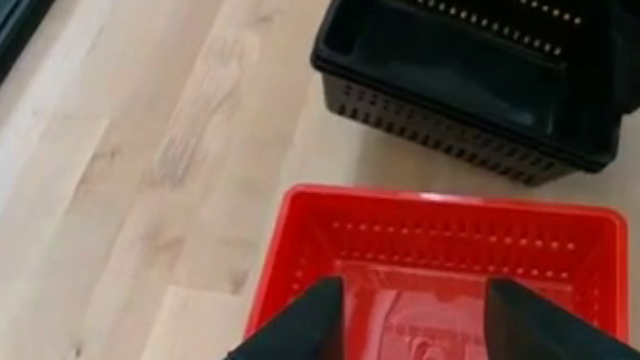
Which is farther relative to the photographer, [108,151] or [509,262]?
[108,151]

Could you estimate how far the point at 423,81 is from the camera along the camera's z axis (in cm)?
35.5

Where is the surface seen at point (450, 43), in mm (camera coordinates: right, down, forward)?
(77, -81, 369)

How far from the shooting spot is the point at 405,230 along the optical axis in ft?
0.979

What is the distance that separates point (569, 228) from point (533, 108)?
0.377 ft

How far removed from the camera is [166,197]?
15.94 inches

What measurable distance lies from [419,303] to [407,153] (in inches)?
4.01

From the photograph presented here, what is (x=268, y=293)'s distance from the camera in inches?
10.77

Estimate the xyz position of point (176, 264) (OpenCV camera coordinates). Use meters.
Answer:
(-0.085, 0.051, 0.375)

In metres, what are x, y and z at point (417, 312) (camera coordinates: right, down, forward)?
(0.050, 0.068, 0.314)

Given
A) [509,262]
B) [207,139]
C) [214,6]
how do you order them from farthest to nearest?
[214,6] > [207,139] > [509,262]

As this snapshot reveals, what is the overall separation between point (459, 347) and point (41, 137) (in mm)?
331

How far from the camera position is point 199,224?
1.271ft

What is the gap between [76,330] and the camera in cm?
36.5

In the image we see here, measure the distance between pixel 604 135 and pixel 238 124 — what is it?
9.12 inches

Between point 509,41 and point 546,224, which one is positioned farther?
point 509,41

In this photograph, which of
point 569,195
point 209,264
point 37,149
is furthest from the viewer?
point 37,149

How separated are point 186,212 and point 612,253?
0.818ft

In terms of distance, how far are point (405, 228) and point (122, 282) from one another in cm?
18.1

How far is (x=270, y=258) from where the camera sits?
27.9 centimetres

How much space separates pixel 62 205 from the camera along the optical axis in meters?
0.420

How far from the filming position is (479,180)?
0.357 metres

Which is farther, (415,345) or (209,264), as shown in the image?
(209,264)
